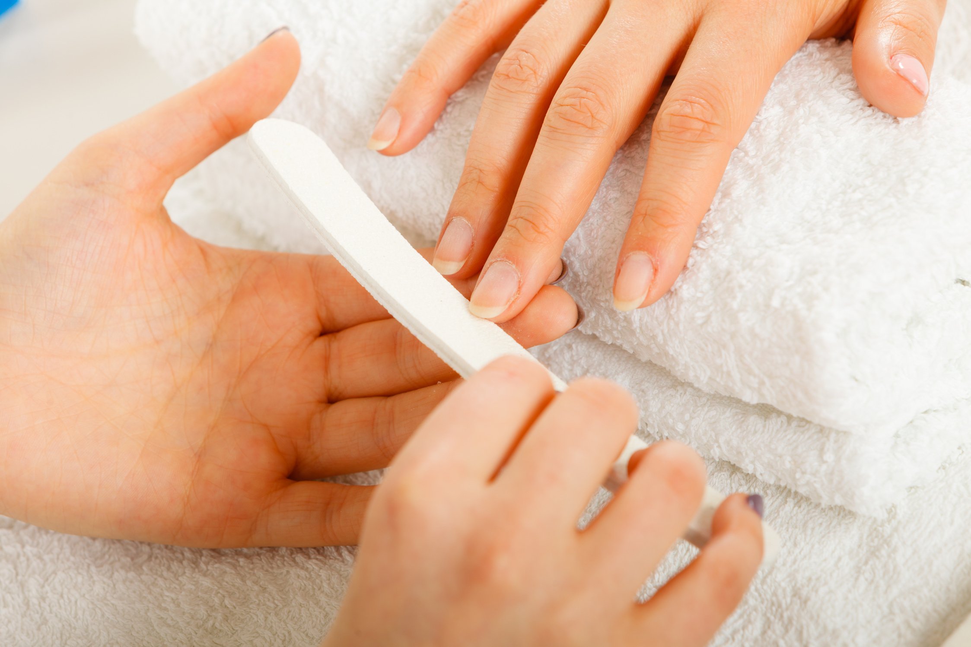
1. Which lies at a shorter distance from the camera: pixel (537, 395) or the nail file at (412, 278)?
pixel (537, 395)
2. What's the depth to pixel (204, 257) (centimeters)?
roughly 30.1 centimeters
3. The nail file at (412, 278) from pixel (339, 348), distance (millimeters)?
roughly 73 millimeters
